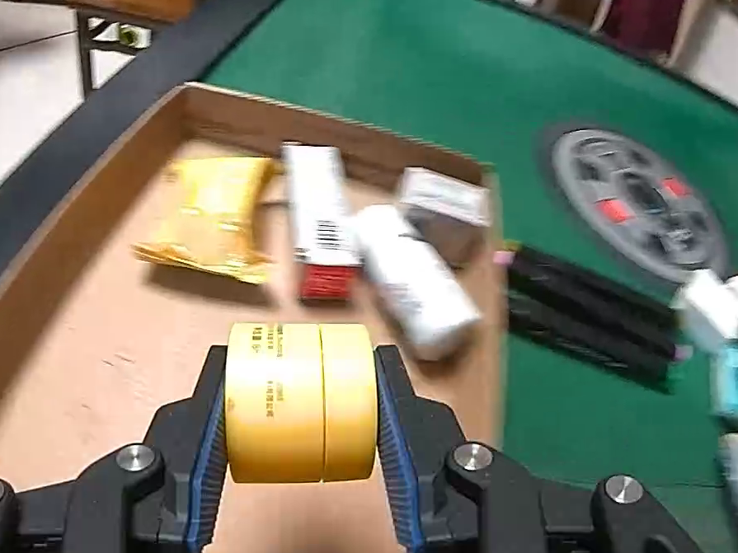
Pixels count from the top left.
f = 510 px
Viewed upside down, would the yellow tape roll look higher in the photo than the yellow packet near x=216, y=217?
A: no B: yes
B: yes
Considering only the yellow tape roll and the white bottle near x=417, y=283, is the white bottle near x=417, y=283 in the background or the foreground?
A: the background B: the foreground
A: the background
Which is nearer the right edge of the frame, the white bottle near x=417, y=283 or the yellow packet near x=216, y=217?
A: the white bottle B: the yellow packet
A: the white bottle
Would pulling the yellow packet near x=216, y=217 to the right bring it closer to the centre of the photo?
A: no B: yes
B: yes
